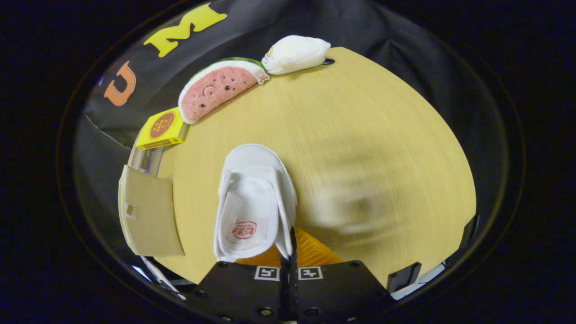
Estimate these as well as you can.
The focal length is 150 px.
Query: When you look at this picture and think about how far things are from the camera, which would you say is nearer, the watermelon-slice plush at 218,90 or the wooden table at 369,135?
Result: the wooden table
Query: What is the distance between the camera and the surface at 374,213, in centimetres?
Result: 16.6 cm
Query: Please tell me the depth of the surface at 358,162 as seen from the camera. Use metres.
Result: 0.201 m
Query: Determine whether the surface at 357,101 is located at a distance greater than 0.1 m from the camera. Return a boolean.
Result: true
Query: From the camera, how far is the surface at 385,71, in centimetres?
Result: 25.8 cm
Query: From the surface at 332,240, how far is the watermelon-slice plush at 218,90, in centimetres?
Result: 45.3 cm
